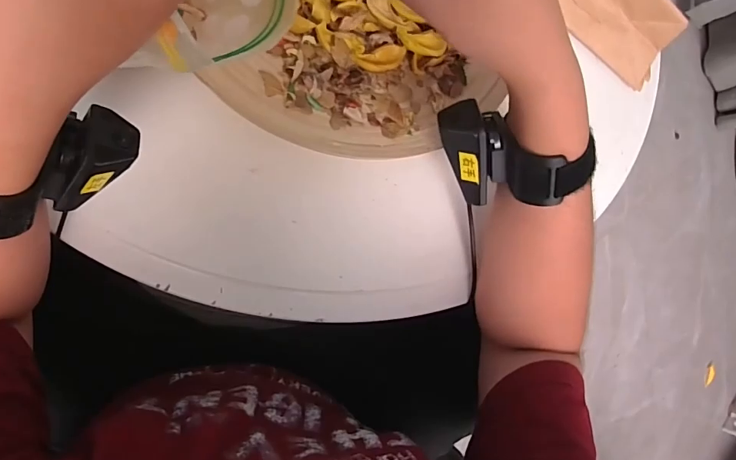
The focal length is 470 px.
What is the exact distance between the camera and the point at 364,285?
356 millimetres

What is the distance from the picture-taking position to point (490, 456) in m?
0.288

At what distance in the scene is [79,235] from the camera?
0.289 metres

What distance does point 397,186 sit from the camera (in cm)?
36.2

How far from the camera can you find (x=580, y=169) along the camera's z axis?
0.263 meters

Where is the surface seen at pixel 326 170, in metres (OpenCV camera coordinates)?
(-0.030, -0.044, 0.344)

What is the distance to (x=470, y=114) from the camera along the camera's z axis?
0.279 meters

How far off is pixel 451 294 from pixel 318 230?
0.122 m

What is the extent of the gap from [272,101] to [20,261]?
7.60 inches

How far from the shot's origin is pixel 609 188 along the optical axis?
1.447ft

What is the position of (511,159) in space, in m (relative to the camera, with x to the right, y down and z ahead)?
(0.090, -0.041, 0.280)

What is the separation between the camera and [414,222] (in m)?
0.366

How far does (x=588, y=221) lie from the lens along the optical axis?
303 millimetres

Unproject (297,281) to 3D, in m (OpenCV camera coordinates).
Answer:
(-0.051, 0.038, 0.342)

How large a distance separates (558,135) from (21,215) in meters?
0.275
